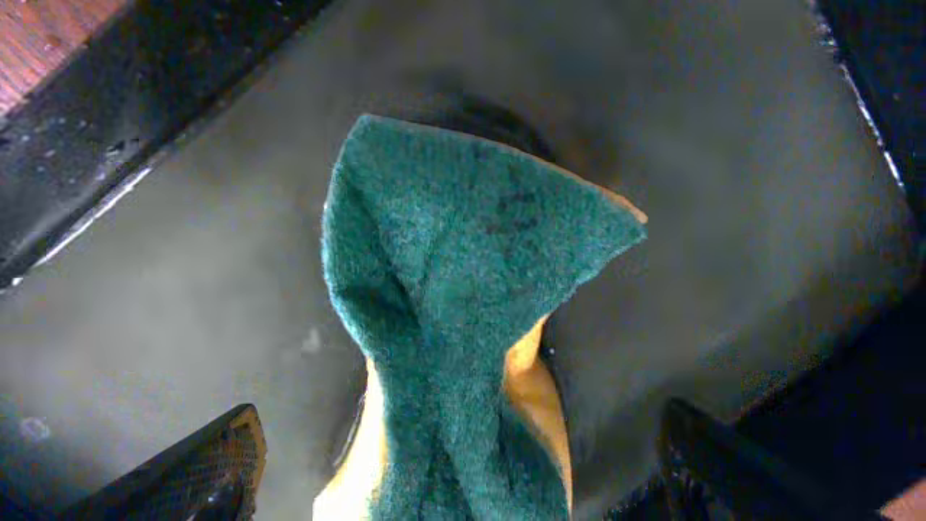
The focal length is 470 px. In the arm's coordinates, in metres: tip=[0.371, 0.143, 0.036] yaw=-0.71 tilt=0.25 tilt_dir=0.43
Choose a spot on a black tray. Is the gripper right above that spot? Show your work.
Black tray: at (175, 303)
Spot straight below the gripper: (453, 392)
Error right in the image ~ -0.073 m
Error up in the image ~ 0.015 m
Image right, in the arm's axes = (cos(yaw), sin(yaw)) = (cos(-0.71), sin(-0.71)) = (0.758, -0.652)
Image up, in the arm's axes = (-sin(yaw), cos(yaw)) = (0.652, 0.758)
Move = error right * image right + error up * image up = -0.073 * (0.758, -0.652) + 0.015 * (0.652, 0.758) = (-0.046, 0.059) m
Target = tip + move = (0.371, 0.143) + (-0.046, 0.059) = (0.325, 0.202) m
Length of the move = sqrt((-0.046)**2 + 0.059**2) = 0.075 m
Lined up (within 0.02 m)? 0.075 >= 0.02, so no
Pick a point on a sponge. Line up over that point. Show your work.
Sponge: at (450, 290)
Spot straight below the gripper: (453, 392)
Error right in the image ~ -0.001 m
Error up in the image ~ 0.024 m
Image right, in the arm's axes = (cos(yaw), sin(yaw)) = (cos(-0.71), sin(-0.71)) = (0.758, -0.652)
Image up, in the arm's axes = (-sin(yaw), cos(yaw)) = (0.652, 0.758)
Move = error right * image right + error up * image up = -0.001 * (0.758, -0.652) + 0.024 * (0.652, 0.758) = (0.015, 0.019) m
Target = tip + move = (0.371, 0.143) + (0.015, 0.019) = (0.386, 0.162) m
Length of the move = sqrt(0.015**2 + 0.019**2) = 0.024 m
Lined up before the move (within 0.02 m)? 0.024 >= 0.02, so no
